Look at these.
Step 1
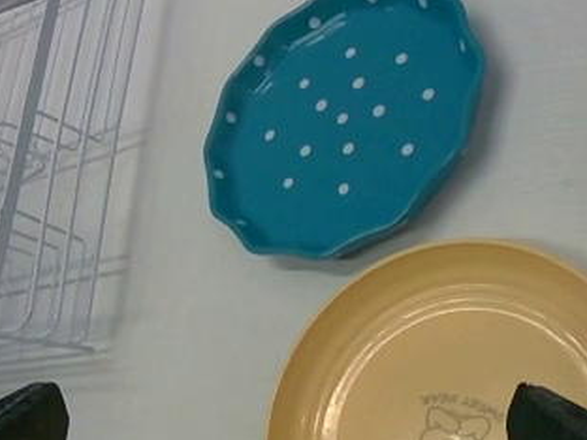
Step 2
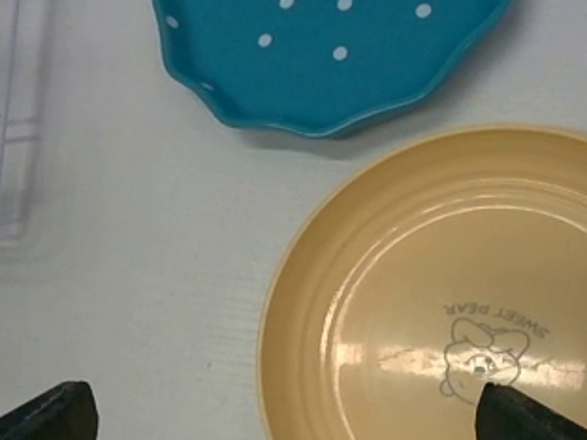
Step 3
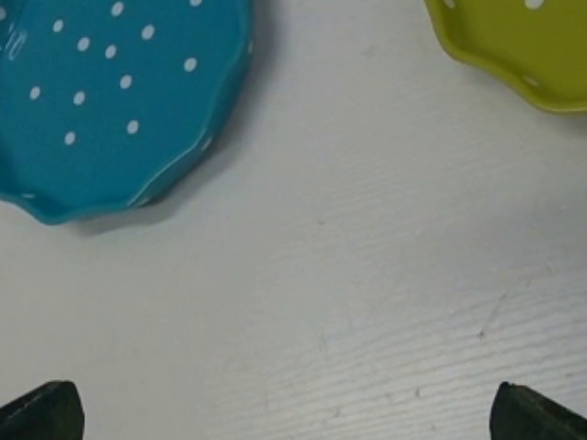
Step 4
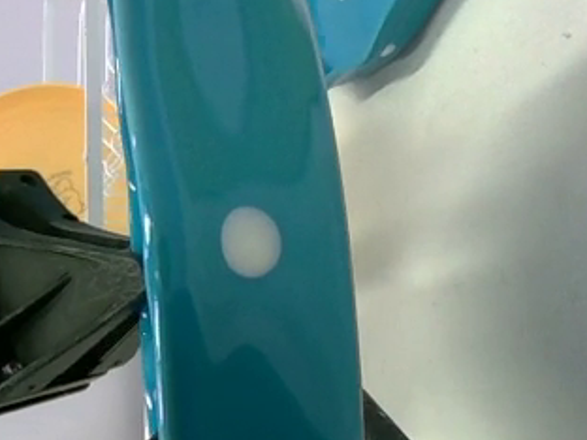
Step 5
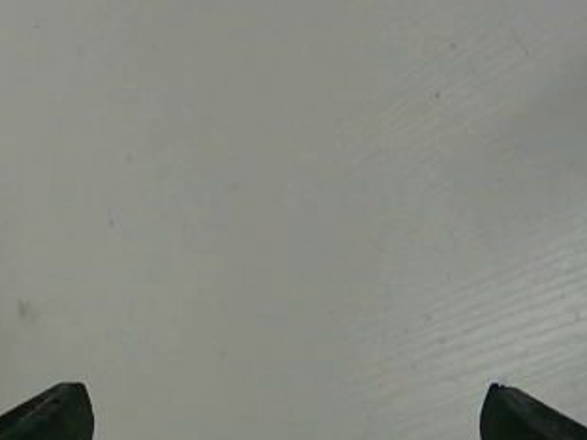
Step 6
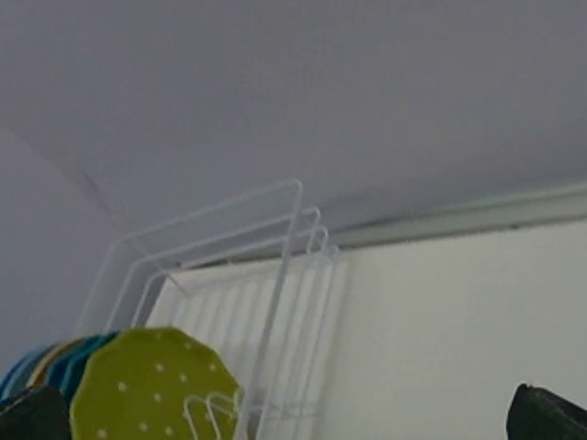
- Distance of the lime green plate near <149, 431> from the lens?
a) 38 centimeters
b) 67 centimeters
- b
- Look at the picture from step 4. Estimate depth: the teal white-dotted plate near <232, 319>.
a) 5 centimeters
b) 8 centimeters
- b
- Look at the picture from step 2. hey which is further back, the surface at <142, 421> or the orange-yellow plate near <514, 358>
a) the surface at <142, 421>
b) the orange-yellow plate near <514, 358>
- a
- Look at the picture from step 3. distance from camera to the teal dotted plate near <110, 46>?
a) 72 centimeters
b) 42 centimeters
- b
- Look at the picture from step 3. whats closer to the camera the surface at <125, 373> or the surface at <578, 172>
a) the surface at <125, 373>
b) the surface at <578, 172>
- b
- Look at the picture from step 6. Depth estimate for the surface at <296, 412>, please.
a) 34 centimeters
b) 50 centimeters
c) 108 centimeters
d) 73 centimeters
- d
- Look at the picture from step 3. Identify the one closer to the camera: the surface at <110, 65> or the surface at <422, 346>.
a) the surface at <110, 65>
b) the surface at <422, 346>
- b
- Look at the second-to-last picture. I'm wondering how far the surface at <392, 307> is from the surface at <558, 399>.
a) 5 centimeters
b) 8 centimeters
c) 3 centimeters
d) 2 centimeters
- b
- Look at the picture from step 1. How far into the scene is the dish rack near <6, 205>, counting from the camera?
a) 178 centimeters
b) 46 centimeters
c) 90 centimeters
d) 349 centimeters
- b
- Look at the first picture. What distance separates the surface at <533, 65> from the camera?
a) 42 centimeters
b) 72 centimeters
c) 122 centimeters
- a
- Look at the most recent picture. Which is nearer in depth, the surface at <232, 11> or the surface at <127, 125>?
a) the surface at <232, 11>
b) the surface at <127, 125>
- a
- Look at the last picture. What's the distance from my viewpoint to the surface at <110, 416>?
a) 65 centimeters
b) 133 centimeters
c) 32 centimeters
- a
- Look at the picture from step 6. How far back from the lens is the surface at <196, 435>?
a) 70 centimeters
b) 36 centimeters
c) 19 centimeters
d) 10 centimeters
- a
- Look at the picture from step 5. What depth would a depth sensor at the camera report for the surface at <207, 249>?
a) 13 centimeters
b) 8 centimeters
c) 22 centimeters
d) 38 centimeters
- d
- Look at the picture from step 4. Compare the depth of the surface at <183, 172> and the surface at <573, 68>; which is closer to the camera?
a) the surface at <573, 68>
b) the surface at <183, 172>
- b
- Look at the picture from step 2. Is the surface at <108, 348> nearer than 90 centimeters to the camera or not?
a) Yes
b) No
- a
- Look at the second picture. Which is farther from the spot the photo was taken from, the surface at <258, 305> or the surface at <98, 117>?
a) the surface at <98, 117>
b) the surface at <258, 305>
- a
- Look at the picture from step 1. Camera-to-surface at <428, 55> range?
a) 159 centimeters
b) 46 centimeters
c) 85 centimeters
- b
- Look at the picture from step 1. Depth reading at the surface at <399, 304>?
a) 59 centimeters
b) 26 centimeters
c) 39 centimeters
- c
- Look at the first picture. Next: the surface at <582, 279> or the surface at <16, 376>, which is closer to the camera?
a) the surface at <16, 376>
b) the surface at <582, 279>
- b
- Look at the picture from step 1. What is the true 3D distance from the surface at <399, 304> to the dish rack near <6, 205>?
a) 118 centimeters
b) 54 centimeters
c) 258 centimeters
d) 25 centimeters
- d
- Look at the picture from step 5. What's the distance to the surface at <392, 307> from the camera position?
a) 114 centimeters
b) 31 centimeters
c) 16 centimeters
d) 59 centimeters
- b
